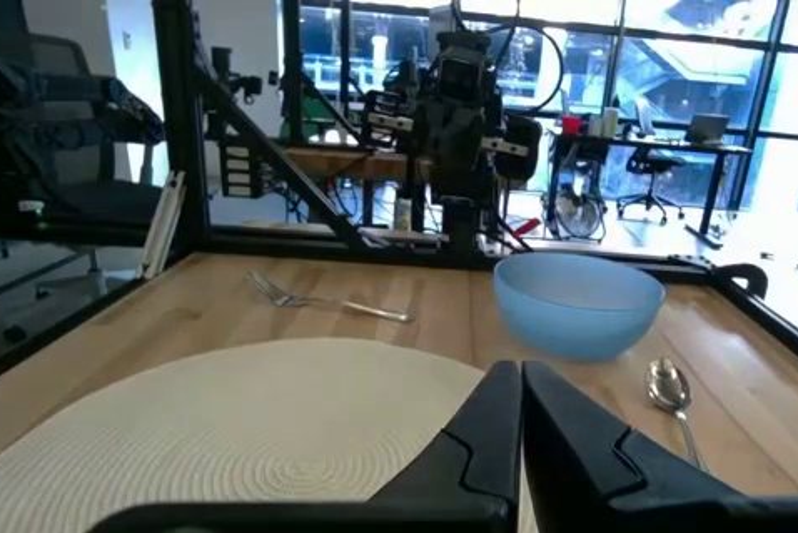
Nudging the shiny handle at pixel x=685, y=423 sideways with fingers on its right side in the camera's view: toward the gripper or away from the gripper?
toward the gripper
Cutting the print down the middle and keeping only the right piece, would you still have most of the shiny handle?
yes
